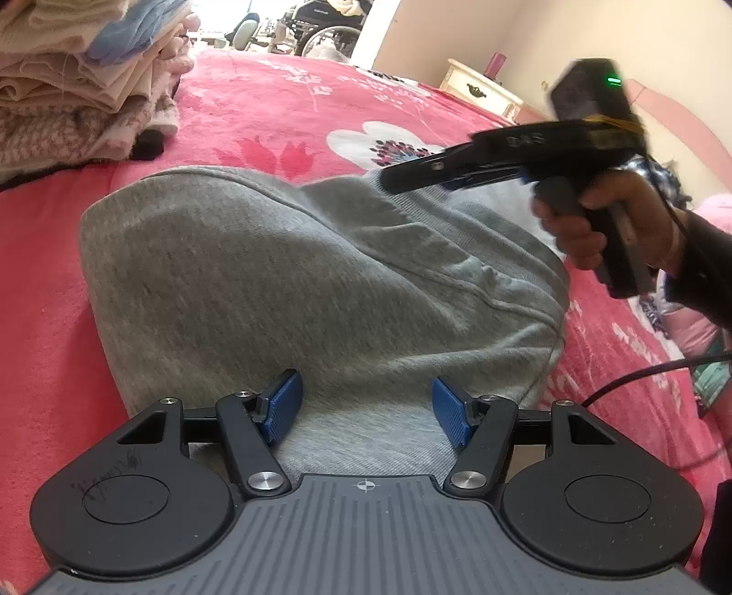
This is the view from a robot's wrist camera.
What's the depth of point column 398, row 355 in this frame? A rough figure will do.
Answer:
Point column 398, row 355 sits about 16 cm away.
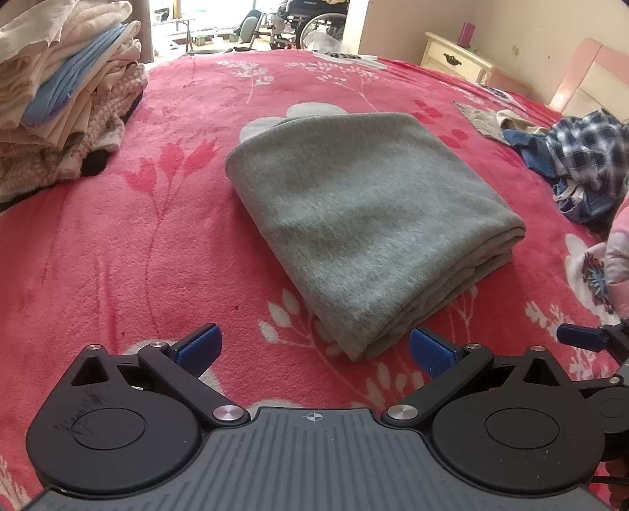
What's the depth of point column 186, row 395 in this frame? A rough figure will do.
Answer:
Point column 186, row 395 sits about 6 cm away.
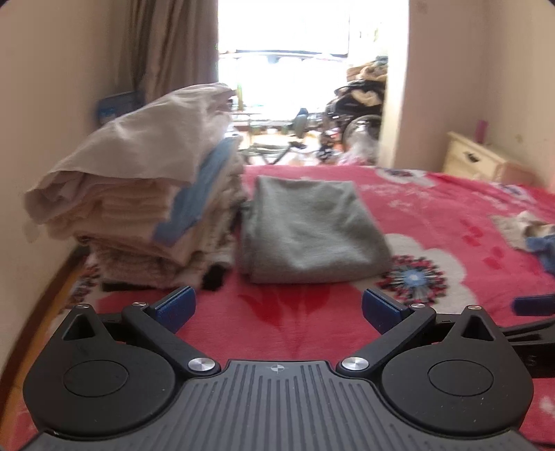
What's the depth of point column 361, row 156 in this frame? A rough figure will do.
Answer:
Point column 361, row 156 sits about 182 cm away.
